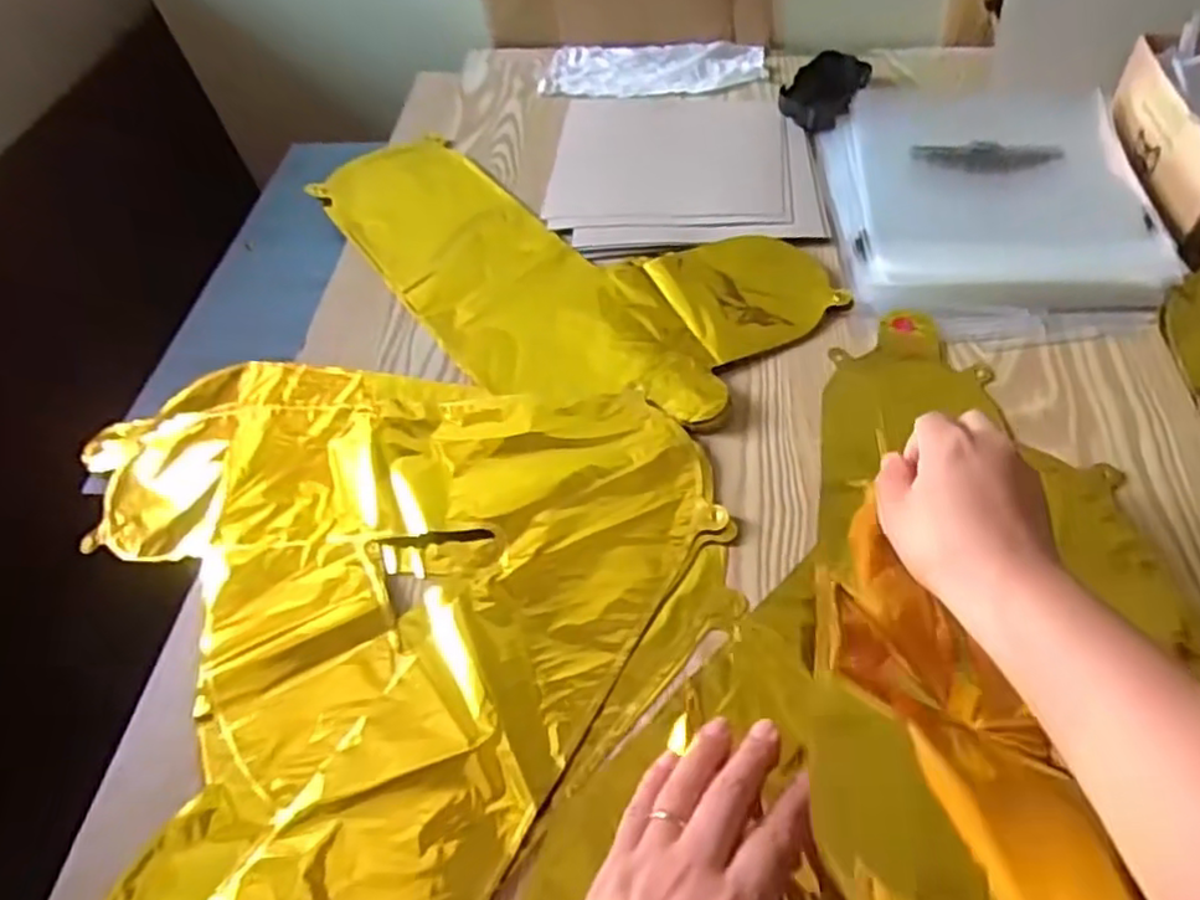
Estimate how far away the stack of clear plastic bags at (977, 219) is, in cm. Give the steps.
Edges: (828, 214), (1163, 221)
Physical span ~ 25.7 cm
Span in pixels = sqrt((1163 - 828)**2 + (221 - 214)**2) = 335 px
Focal length ~ 770 px
Depth = focal length * physical span / span in pixels = 770 * 25.7 / 335 = 59.1 cm
